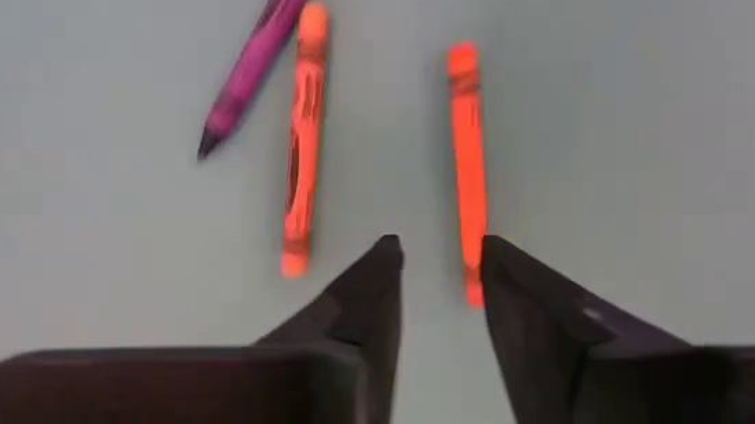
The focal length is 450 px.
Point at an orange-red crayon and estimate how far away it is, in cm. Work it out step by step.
Location: (314, 15)
Endpoints: (294, 278), (314, 2)
Size in the image = sqrt((314 - 294)**2 + (278 - 2)**2) = 277 px
True size ~ 9.4 cm
Depth = focal length * true size / size in the image = 450 * 9.4 / 277 = 15.3 cm
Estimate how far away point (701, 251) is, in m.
0.16
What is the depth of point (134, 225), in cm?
16.9
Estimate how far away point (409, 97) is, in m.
0.16
